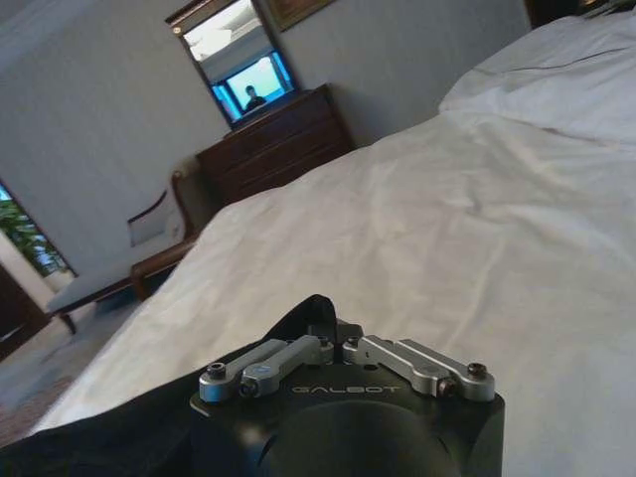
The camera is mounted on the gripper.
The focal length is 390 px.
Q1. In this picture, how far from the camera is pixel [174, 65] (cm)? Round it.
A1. 321

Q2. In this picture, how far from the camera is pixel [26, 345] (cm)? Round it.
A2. 403

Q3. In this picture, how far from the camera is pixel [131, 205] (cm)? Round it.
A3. 374

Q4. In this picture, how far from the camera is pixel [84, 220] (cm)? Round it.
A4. 384

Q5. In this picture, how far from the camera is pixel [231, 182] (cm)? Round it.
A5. 309

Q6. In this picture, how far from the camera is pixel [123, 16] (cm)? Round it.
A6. 309

